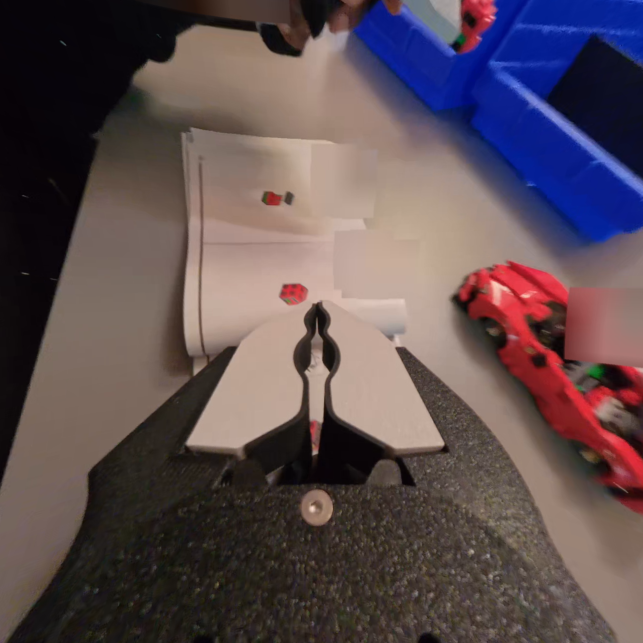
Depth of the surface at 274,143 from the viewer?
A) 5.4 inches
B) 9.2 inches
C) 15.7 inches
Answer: B) 9.2 inches
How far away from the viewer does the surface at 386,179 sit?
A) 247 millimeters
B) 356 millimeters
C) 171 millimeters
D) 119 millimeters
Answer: A) 247 millimeters
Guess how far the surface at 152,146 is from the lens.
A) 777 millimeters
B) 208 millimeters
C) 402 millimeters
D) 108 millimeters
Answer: B) 208 millimeters
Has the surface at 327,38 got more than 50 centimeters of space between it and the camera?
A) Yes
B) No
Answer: B) No
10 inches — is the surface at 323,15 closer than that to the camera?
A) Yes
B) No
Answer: A) Yes
